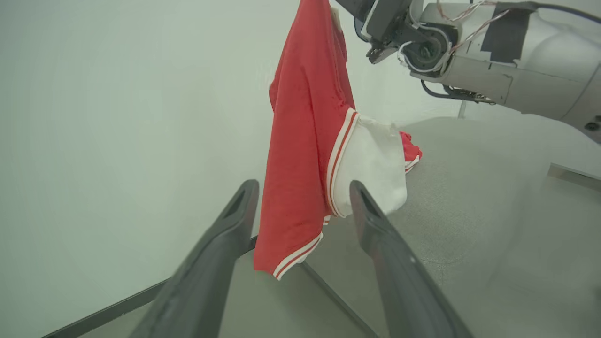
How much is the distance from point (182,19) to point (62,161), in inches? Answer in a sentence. Point (182,19) and point (62,161) sit about 15.2 in from each other.
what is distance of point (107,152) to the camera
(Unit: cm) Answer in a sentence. The range from the camera to point (107,152) is 48.1 cm.
